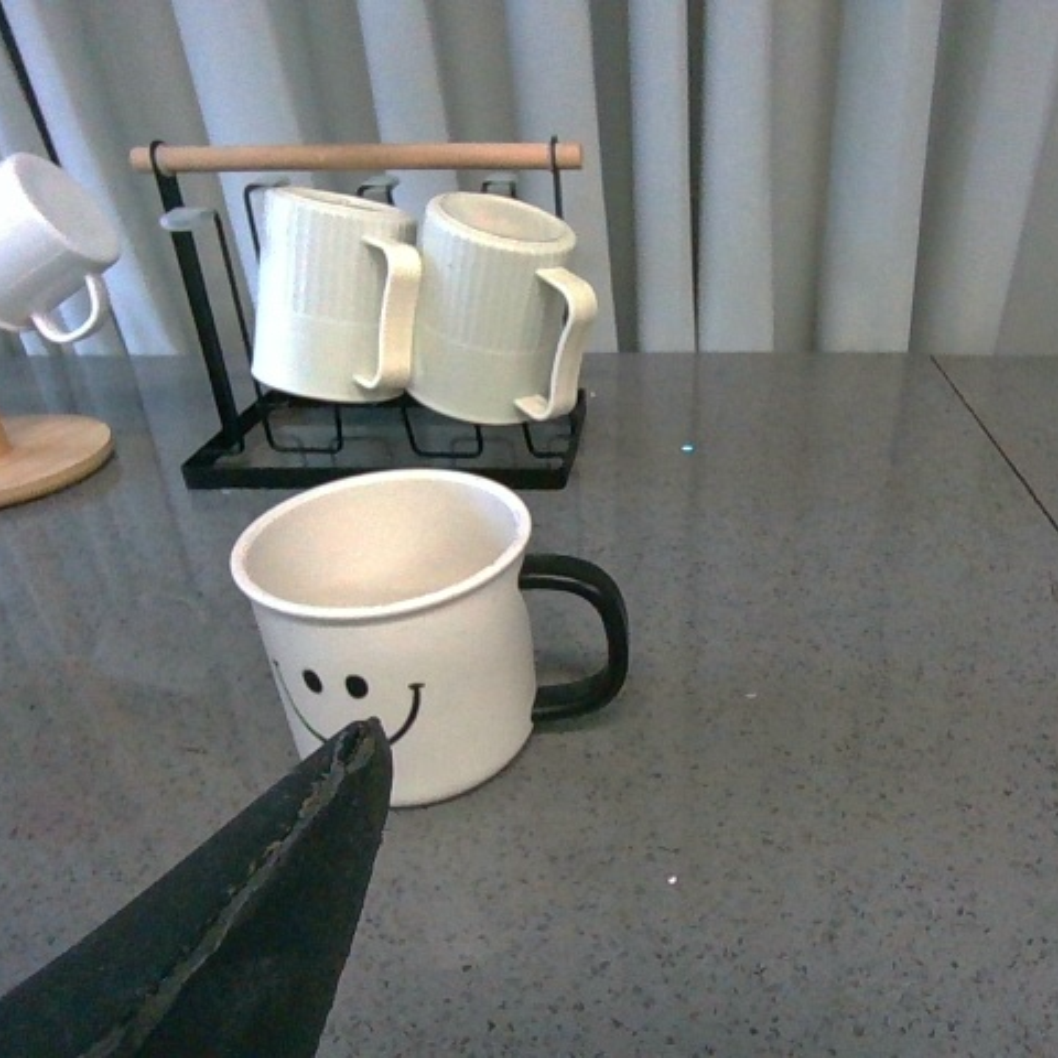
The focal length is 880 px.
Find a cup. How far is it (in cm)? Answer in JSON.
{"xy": [389, 578], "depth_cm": 34.8}
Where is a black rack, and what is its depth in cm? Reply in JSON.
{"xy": [276, 441], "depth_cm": 57.9}
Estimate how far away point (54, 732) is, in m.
0.34
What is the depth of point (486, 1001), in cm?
24.0
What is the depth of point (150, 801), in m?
0.30
